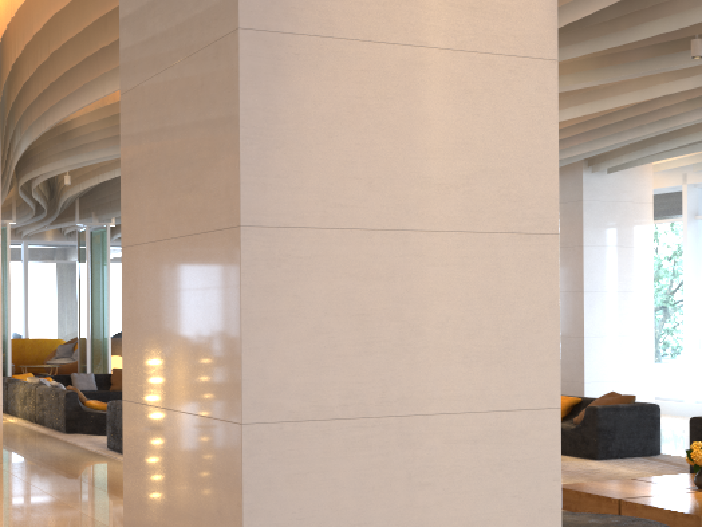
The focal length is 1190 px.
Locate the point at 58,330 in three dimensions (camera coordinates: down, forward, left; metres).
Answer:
(1.73, 30.32, 7.58)

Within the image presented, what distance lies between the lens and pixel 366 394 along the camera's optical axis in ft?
12.9

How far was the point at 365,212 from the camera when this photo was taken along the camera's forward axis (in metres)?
3.96

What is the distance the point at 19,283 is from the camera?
29898 mm

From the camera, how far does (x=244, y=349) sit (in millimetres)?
3733

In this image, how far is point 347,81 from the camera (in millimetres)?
3949

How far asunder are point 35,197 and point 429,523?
52.9 feet

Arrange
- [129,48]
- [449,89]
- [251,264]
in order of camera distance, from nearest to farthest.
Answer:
[251,264] < [449,89] < [129,48]

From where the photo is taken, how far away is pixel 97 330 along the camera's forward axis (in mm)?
23969

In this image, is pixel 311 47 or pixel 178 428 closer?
pixel 311 47

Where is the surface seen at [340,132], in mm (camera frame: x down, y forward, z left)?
(-430, 3929, 35)

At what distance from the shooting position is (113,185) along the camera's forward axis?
70.7ft

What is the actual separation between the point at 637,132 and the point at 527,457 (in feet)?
31.6

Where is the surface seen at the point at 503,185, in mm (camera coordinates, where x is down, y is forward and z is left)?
(-271, 4228, -531)

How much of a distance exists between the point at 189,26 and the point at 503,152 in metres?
1.18

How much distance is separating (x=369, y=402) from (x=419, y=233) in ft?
1.97

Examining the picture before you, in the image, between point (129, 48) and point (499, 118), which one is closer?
point (499, 118)

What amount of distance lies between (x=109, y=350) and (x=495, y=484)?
20.0m

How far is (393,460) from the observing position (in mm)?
3974

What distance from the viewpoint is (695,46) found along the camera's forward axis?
917cm

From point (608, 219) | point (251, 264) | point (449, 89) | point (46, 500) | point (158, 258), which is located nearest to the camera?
point (251, 264)

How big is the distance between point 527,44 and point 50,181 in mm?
17064

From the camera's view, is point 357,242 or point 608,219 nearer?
point 357,242
